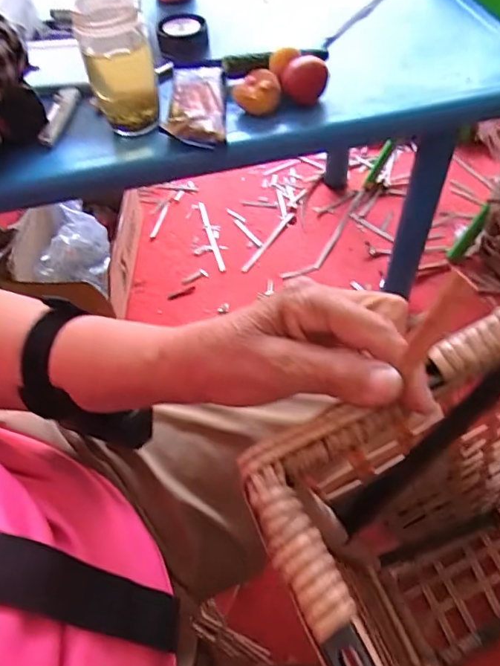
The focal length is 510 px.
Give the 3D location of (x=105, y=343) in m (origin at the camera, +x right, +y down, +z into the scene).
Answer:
(-0.085, 0.006, 0.301)

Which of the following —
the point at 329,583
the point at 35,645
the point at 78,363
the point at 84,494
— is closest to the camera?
the point at 329,583

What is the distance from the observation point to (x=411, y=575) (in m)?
0.745

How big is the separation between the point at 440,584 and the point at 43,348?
2.240ft

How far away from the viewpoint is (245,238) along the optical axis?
1.156 meters

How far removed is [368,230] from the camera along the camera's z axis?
1.149 m

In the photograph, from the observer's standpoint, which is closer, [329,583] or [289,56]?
[329,583]

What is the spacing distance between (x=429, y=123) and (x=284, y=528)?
0.616 m

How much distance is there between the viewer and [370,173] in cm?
123.5

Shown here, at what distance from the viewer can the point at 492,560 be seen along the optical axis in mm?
731

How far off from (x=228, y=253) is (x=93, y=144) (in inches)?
21.79

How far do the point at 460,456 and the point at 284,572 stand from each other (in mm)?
254

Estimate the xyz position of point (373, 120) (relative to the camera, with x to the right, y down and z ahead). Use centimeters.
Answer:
(15.2, -26.1, 61.9)

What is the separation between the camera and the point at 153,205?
120.9 centimetres

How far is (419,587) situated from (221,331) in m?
0.660

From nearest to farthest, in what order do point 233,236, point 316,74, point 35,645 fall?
1. point 35,645
2. point 316,74
3. point 233,236

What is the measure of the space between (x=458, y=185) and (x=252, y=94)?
0.794 meters

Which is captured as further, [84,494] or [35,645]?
[84,494]

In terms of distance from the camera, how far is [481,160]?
45.74 inches

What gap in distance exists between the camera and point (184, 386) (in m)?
0.274

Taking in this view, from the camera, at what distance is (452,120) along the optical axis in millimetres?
669

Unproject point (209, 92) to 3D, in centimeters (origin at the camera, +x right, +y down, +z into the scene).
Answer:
(-4.8, -28.5, 60.3)

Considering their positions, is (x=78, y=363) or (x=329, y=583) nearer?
(x=329, y=583)
